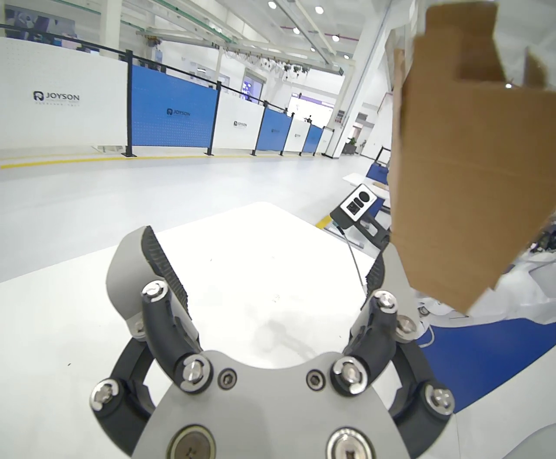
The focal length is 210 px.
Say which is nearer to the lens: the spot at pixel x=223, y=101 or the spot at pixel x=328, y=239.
The spot at pixel x=328, y=239.
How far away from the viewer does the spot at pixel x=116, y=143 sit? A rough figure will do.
Approximately 8 ft.
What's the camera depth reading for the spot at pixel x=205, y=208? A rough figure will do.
Approximately 7 ft.
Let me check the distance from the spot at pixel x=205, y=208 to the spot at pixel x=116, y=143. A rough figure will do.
Approximately 5 ft.
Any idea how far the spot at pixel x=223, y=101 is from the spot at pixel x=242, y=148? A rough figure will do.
Approximately 3 ft.
